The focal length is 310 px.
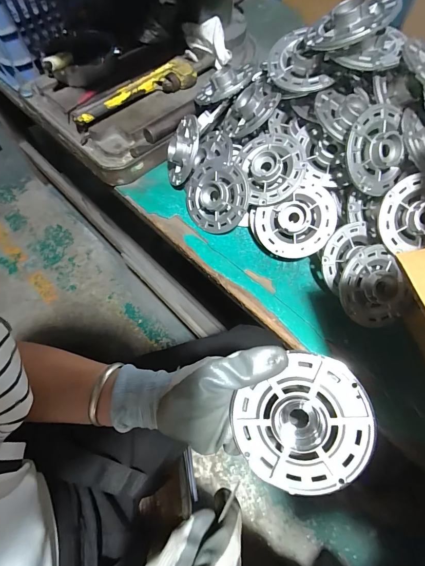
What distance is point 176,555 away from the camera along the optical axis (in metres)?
0.224

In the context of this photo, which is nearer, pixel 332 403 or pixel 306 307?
pixel 332 403

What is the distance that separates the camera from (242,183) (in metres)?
0.458

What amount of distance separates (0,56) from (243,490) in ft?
4.071

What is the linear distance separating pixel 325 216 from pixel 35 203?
142.4 centimetres

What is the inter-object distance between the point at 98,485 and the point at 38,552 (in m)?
0.112

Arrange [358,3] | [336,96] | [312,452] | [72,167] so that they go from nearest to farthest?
[312,452], [358,3], [336,96], [72,167]

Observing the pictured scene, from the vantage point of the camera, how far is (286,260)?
482 mm

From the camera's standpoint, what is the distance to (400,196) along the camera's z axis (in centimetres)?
39.8

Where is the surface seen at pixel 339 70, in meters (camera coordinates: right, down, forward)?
(0.175, -0.293, 0.430)

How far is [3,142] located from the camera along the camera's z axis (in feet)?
5.532

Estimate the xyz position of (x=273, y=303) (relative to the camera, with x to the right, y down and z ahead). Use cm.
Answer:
(8.8, 2.9, 45.3)

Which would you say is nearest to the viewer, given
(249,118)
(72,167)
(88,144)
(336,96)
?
(336,96)

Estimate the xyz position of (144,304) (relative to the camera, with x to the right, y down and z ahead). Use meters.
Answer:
(-0.263, 0.082, 1.199)

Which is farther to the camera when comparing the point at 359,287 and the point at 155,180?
the point at 155,180

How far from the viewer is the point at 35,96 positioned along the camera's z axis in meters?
0.610

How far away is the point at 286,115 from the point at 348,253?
24.4 centimetres

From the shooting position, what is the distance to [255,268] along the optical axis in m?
0.475

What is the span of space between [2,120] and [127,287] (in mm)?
875

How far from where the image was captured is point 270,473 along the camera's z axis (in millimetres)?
253

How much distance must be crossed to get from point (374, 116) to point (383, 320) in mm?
268

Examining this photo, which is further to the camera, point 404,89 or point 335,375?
point 404,89

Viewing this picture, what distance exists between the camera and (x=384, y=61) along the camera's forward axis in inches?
15.42
